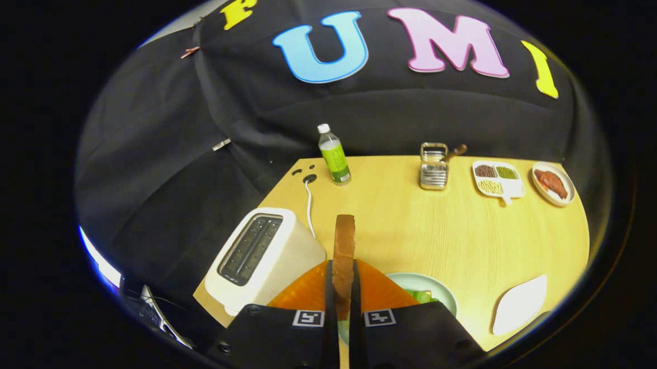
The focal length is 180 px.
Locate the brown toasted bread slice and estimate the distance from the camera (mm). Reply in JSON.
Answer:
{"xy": [343, 254], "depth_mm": 120}

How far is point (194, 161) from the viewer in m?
0.659

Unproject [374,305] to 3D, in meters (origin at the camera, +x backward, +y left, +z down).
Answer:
(-0.074, -0.022, 0.073)

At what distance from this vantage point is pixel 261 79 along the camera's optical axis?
0.610 metres

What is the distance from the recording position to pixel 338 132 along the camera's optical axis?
27.19 inches

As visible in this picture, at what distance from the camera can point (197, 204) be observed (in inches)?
26.52

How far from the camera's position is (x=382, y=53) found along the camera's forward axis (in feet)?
1.331

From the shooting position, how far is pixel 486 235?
0.887 feet

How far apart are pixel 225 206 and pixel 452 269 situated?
36.20 inches

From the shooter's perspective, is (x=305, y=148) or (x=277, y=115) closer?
(x=277, y=115)

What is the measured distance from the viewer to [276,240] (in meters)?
0.239

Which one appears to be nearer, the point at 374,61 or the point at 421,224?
the point at 421,224

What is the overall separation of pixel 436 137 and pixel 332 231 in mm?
497

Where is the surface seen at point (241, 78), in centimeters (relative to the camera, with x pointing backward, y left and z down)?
(-62.5, 40.5, -54.2)

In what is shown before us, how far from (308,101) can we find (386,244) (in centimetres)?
61.2

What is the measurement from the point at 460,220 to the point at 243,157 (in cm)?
94.9

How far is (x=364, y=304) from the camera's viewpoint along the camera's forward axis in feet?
0.254

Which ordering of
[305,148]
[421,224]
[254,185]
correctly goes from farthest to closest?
1. [254,185]
2. [305,148]
3. [421,224]
